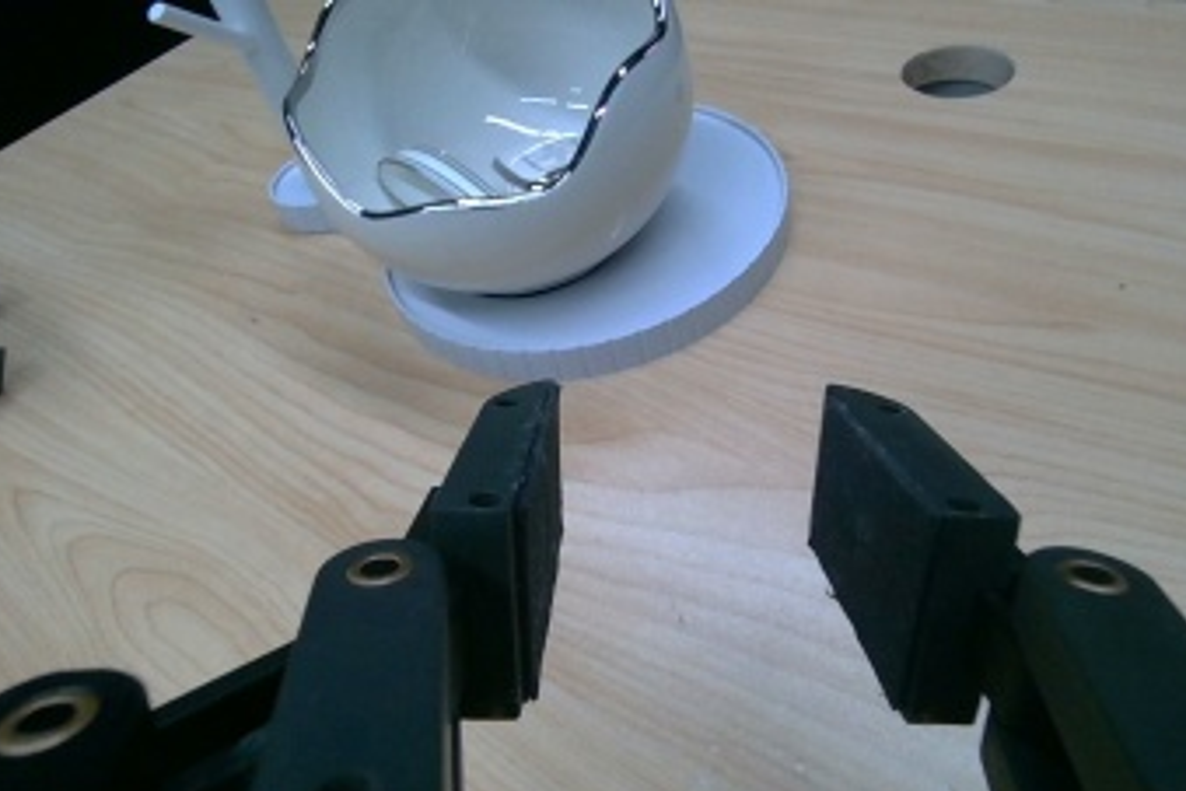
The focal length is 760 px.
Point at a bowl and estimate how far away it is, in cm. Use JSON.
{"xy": [488, 113], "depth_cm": 30.6}
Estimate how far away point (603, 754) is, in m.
0.187
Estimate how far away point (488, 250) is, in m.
0.236
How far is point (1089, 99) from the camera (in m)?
0.323
